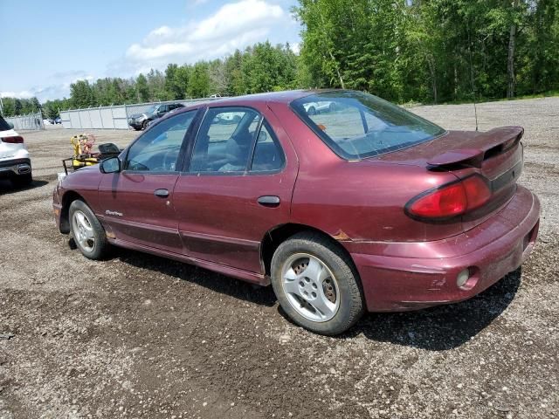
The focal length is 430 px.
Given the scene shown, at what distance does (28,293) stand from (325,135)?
331cm

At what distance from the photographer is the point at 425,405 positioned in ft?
7.27

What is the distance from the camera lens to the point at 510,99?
31172mm

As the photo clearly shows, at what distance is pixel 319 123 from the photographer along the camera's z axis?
2939mm

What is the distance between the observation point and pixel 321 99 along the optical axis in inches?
130

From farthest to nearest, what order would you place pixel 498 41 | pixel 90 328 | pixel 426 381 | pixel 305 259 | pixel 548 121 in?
pixel 498 41 → pixel 548 121 → pixel 90 328 → pixel 305 259 → pixel 426 381

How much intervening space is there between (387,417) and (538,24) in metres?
39.1

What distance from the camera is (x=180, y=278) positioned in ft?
13.6

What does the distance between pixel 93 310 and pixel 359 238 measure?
8.08 feet

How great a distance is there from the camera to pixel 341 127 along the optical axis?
3002mm

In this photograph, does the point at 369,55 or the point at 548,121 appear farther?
the point at 369,55

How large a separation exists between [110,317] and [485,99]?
38462 mm

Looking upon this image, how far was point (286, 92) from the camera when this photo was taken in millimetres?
3391

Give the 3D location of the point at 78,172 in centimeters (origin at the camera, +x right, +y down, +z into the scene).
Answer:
(-224, -41, 479)

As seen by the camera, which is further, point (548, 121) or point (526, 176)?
point (548, 121)

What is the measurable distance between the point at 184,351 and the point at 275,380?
29.3 inches

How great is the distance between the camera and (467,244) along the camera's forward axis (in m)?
2.40

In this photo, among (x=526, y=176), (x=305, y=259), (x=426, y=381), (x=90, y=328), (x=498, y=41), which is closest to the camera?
(x=426, y=381)

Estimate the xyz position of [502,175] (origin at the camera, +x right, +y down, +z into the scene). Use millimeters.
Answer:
(1400, -211, 2703)

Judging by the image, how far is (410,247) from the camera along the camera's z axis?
2.39 meters

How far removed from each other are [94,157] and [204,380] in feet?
24.0

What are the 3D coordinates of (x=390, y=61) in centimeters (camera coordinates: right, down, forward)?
(1074, -1428, 4156)

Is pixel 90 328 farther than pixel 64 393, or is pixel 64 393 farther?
pixel 90 328
